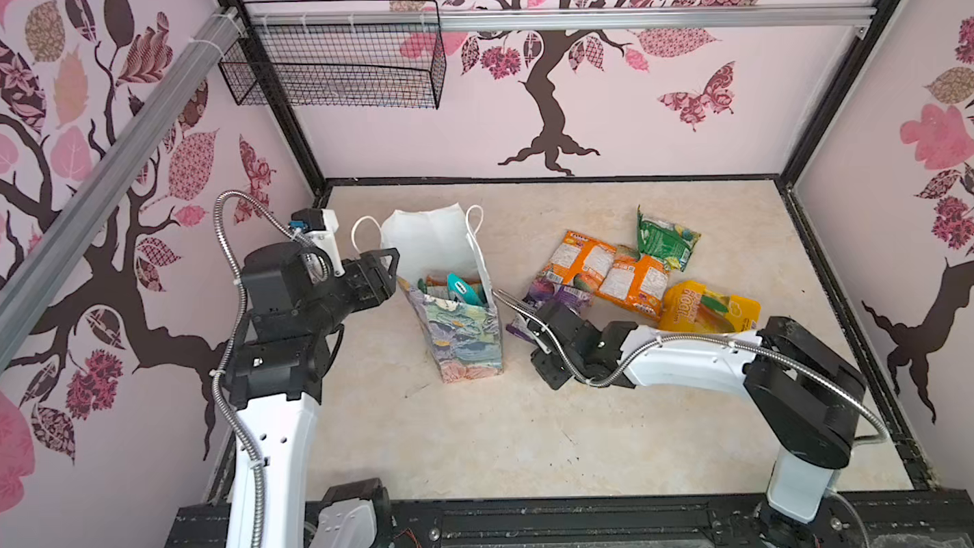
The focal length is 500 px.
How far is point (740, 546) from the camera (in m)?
0.744
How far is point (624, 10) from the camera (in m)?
0.950
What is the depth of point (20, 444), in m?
0.542
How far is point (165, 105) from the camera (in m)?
0.713
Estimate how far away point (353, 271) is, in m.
0.623
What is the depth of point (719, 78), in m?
1.093
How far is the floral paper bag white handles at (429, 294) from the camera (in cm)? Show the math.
Edge pixels: (414, 207), (444, 380)
Physical size: about 31.5 cm
Apparent size = sqrt((444 - 414)^2 + (380 - 207)^2) = 176 px
Distance = focal length * physical size / apparent size = 500 * 31.5 / 176 = 89.5 cm
